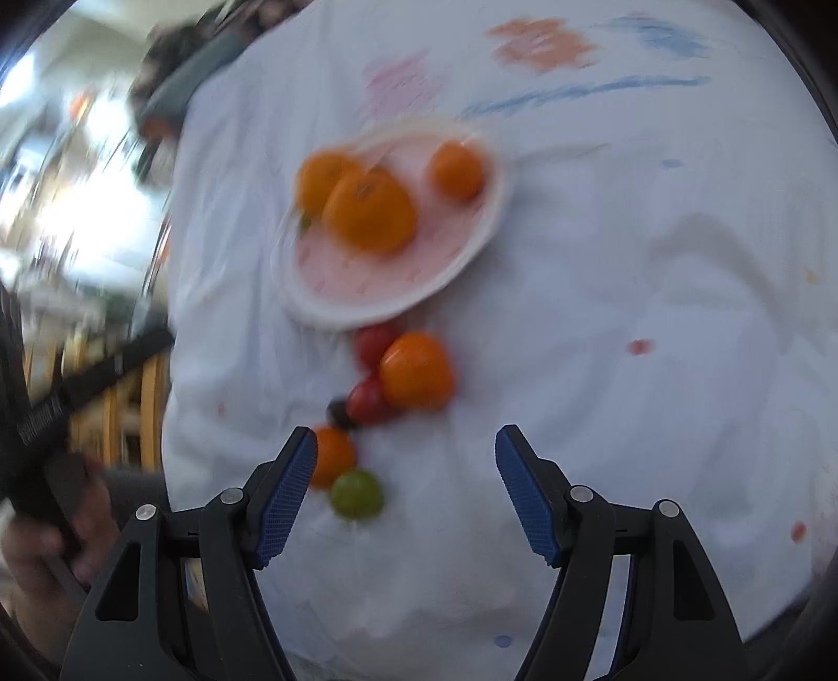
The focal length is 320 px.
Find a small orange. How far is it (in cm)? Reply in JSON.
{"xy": [414, 370], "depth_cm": 16.3}
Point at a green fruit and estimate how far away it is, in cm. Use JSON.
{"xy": [356, 495], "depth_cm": 16.5}
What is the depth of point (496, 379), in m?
0.168
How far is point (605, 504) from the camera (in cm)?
6.6
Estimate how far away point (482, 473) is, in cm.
15.4
